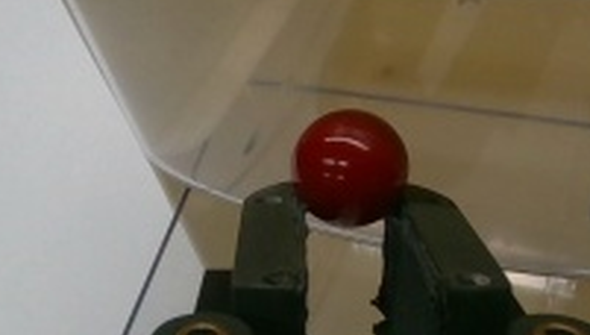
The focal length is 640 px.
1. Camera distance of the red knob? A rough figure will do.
About 96 mm.
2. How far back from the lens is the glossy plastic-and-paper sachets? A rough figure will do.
Can't see any glossy plastic-and-paper sachets.
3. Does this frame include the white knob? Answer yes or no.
No.
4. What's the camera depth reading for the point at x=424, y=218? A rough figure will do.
About 91 mm.
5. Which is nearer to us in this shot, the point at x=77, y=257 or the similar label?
No similar label in this image.
